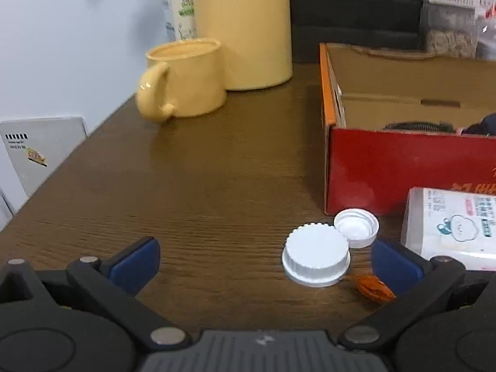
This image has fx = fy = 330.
**Question:** If a box is put right beside the yellow mug on its left-hand side in the picture, is it horizontally closer to the white ribbed jar lid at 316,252 than the yellow mug is?
**Answer:** no

**Question:** When the wrist drifts right in the image from above the white ribbed jar lid, is it going toward or away from the yellow mug?
**Answer:** away from

**Question:** To hold on to the part of the red cardboard box at 373,166 with a single half-width crop, which side should I cut away, left or right?
**Answer:** left

**Question:** Assuming they are the same real size, which would fill less of this camera's frame, the white ribbed jar lid or the yellow mug?
**Answer:** the yellow mug

**Question:** If you read the photo like a line of English text, does the red cardboard box at 373,166 come after or before the middle?
**Answer:** after

**Question:** If the photo were rotated 90 degrees clockwise, which would be further left: the white ribbed jar lid or the yellow mug?
**Answer:** the white ribbed jar lid

